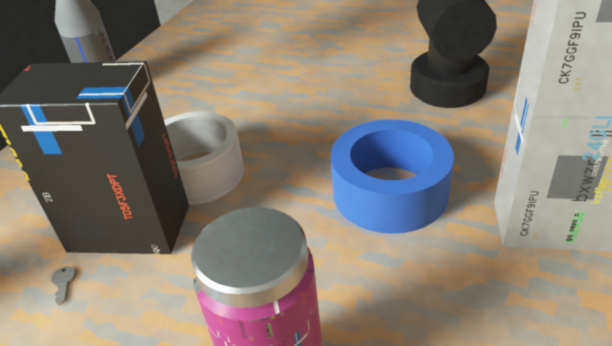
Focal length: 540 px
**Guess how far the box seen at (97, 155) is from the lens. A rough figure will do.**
42 cm or so.

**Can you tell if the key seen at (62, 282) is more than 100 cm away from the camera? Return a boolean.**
False

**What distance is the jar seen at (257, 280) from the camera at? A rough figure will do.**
Estimated at 27 cm.

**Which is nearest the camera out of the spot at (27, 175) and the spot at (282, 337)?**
The spot at (282, 337) sits closer.

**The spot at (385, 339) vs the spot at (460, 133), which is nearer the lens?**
Pretty sure it's the spot at (385, 339).

